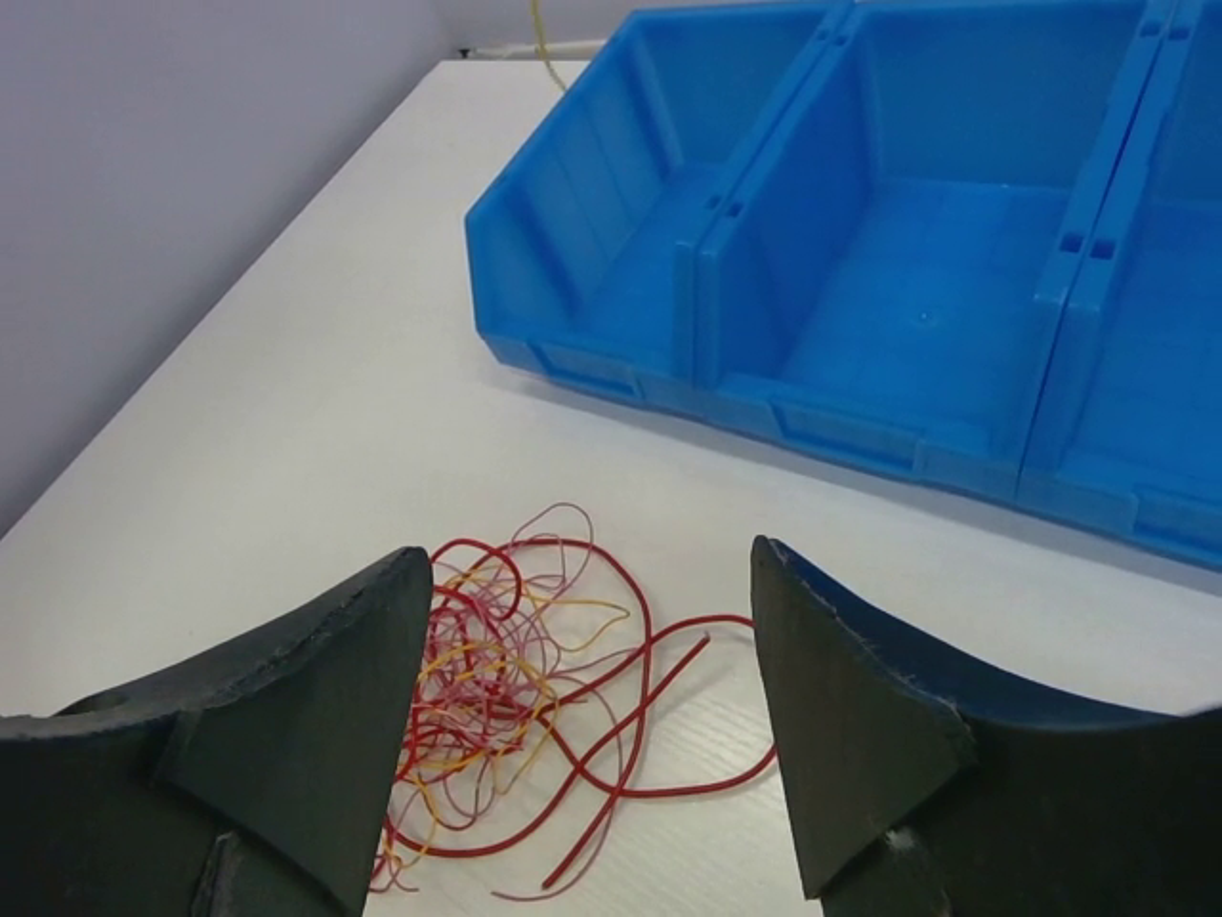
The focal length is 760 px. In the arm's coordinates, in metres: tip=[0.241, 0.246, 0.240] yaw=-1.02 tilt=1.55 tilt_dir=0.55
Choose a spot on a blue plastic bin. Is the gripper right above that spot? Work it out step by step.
Blue plastic bin: pixel (888, 262)
Going straight down, the gripper lands at: (781, 818)
Gap right in the image ≈ 0.112 m
Gap up in the image ≈ 0.295 m
Image right, in the arm's axes = (cos(yaw), sin(yaw)) = (cos(-1.02), sin(-1.02)) = (0.523, -0.852)
Image up, in the arm's axes = (-sin(yaw), cos(yaw)) = (0.852, 0.523)
Move = gap right × image right + gap up × image up = 0.112 × (0.523, -0.852) + 0.295 × (0.852, 0.523) = (0.310, 0.059) m
New position = tip + move = (0.241, 0.246) + (0.310, 0.059) = (0.551, 0.305) m
Distance to move = √(0.310² + 0.059²) = 0.316 m
Lined up (within 0.02 m)? 0.316 ≥ 0.02, so no
